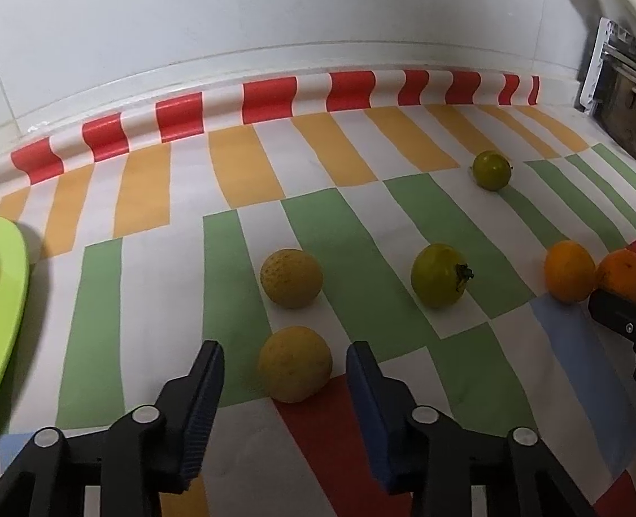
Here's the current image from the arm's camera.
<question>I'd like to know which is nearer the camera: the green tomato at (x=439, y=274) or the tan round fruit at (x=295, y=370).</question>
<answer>the tan round fruit</answer>
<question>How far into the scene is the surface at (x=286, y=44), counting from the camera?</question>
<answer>25.9 cm</answer>
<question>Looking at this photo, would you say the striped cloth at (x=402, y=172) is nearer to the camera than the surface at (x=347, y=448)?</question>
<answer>no</answer>
